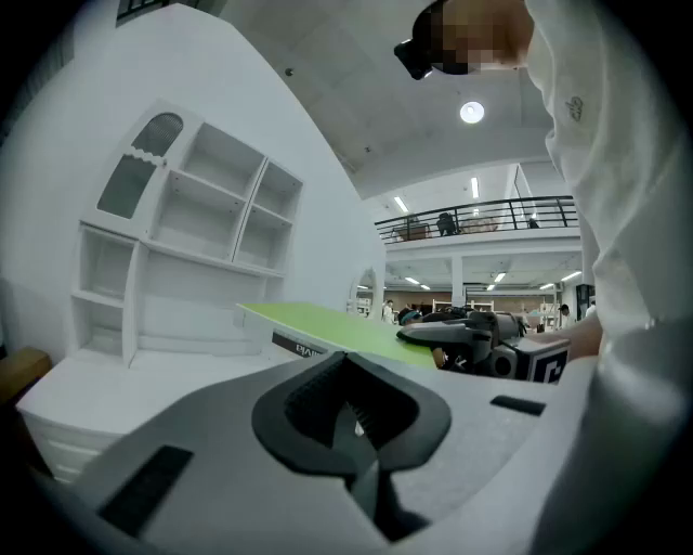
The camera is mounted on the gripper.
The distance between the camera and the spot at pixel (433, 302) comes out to 667cm.
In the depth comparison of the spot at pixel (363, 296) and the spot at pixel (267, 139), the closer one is the spot at pixel (267, 139).
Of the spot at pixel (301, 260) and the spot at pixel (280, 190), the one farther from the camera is the spot at pixel (301, 260).
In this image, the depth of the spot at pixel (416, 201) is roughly 523cm.
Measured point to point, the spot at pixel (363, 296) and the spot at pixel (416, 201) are 499cm apart.
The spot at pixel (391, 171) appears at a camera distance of 425cm.
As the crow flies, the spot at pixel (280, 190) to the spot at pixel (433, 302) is 733cm.
